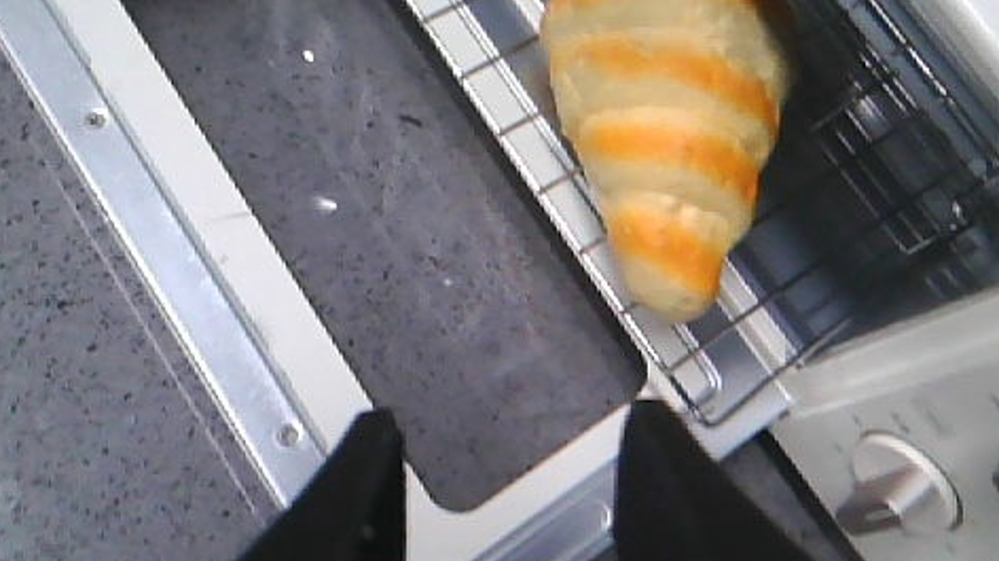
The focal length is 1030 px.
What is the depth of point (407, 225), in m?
0.388
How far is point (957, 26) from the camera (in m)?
0.228
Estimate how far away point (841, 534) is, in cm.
39.2
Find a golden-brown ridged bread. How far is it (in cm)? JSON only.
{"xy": [669, 70], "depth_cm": 30.2}
